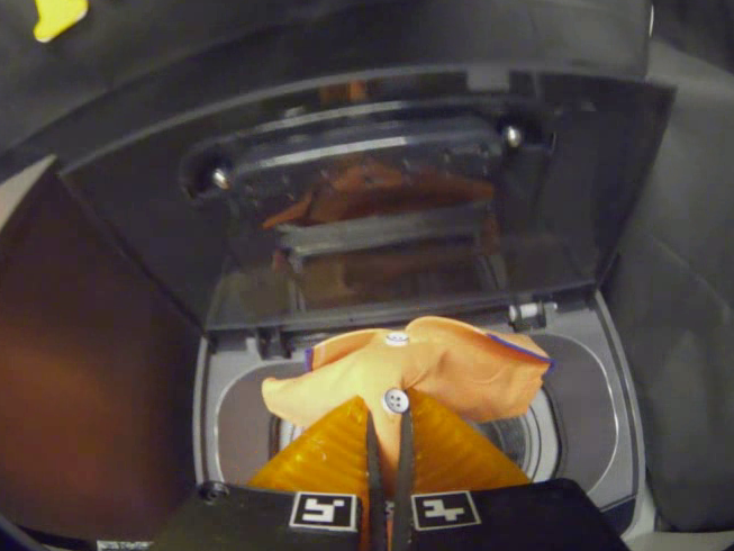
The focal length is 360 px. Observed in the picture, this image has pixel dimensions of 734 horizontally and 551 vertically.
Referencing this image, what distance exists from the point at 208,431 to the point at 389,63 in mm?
571

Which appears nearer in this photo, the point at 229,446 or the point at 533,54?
the point at 229,446

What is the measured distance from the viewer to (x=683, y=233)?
0.423 m

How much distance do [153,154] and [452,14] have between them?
0.473 m

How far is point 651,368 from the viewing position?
1.785 feet

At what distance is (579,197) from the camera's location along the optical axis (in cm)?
19.1

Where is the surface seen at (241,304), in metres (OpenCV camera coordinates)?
(-0.097, 0.026, 0.267)

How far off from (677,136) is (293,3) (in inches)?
24.07

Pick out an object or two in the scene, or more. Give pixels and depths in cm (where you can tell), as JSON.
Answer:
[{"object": "small orange cloth garment", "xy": [413, 367]}, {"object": "grey top-loading washing machine", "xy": [603, 405], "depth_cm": 23.5}]

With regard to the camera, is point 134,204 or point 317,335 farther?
point 317,335

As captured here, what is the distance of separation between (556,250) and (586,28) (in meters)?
0.453

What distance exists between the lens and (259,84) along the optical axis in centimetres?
44.7

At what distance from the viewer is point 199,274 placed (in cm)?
23.6

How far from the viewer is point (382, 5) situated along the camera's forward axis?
1.167 feet

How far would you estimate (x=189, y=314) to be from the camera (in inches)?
10.98

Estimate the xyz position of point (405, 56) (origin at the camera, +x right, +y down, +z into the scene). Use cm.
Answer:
(5.0, -36.6, 43.7)

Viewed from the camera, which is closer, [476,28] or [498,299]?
[498,299]

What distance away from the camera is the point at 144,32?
310mm
